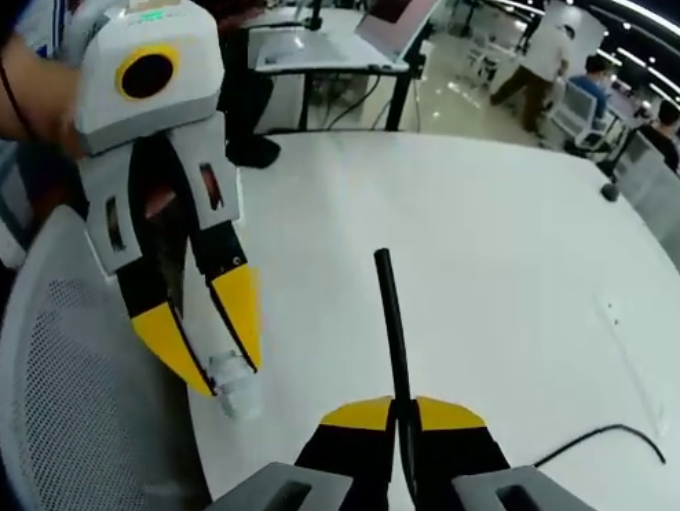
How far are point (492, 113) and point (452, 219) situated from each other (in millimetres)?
3360

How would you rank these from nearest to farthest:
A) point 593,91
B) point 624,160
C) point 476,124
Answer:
point 624,160
point 593,91
point 476,124

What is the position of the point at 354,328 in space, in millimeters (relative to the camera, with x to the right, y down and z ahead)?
(14, 75, 294)

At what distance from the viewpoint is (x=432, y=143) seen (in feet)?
1.825

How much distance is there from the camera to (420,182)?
1.517ft

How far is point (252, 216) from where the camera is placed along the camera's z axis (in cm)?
37.3

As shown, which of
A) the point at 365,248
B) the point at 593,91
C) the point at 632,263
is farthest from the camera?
the point at 593,91

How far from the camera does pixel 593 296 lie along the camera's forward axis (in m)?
0.347

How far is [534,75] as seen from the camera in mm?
2314

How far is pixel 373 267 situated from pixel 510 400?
223 millimetres

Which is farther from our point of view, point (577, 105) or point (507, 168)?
point (577, 105)

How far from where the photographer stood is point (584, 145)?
1.920 metres

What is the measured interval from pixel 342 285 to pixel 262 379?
13.5 centimetres

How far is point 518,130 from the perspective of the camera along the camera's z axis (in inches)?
105.23

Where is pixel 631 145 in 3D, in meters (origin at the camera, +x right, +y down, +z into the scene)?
(2.128, -0.870, 1.229)

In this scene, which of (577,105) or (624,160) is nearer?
(624,160)

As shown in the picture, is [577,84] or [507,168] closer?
[507,168]

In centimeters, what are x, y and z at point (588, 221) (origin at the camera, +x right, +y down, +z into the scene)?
(56.1, -8.3, 48.4)

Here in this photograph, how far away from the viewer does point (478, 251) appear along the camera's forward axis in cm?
38.0

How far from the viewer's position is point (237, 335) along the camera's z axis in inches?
5.05

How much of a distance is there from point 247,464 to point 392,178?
0.439 meters

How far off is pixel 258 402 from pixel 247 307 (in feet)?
0.509

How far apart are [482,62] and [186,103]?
465.2 centimetres
